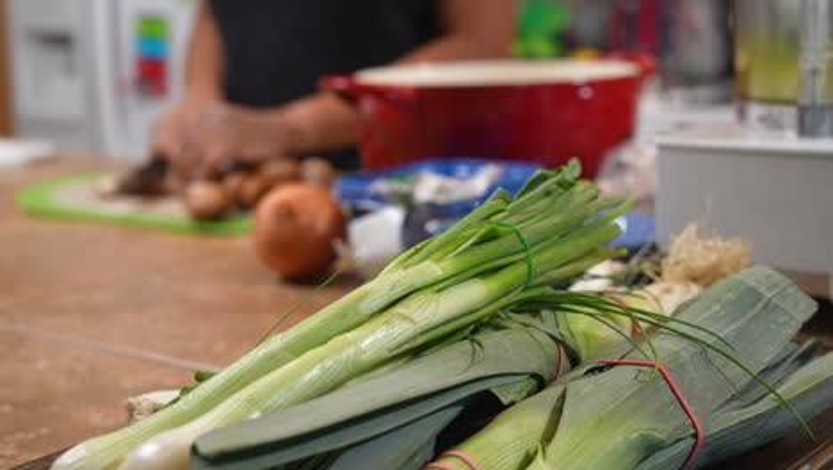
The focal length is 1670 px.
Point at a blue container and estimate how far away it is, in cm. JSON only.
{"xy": [452, 212], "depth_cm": 138.9}
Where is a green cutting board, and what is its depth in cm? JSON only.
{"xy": [118, 207], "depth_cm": 176.6}
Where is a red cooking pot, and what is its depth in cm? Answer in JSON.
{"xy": [492, 109], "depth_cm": 159.5}
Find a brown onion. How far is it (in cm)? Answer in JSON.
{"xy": [298, 230], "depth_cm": 143.4}
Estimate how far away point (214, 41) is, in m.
2.346
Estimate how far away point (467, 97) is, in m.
1.585
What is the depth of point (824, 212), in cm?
124.5
